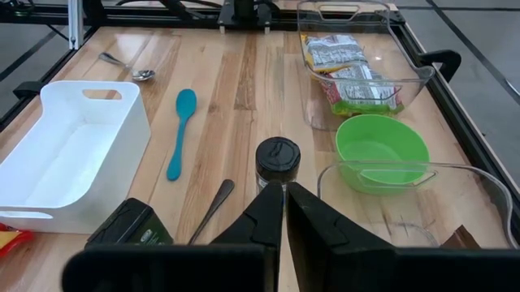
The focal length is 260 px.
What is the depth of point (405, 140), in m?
0.368
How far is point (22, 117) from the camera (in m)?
0.438
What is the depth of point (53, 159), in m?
0.376
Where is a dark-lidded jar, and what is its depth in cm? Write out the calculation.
Location: (279, 156)
Edge pixels: (256, 165), (298, 165)
Span in pixels = 298 - 256 = 42 px
True span ≈ 4.0 cm
Depth = focal length * true span / span in pixels = 260 * 4.0 / 42 = 24.8 cm
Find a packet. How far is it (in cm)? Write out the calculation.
Location: (333, 51)
Edge pixels: (304, 53), (362, 53)
Span in pixels = 362 - 304 = 58 px
True span ≈ 11.1 cm
Depth = focal length * true span / span in pixels = 260 * 11.1 / 58 = 49.8 cm
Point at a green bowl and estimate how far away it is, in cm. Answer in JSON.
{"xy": [374, 138], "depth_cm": 39.6}
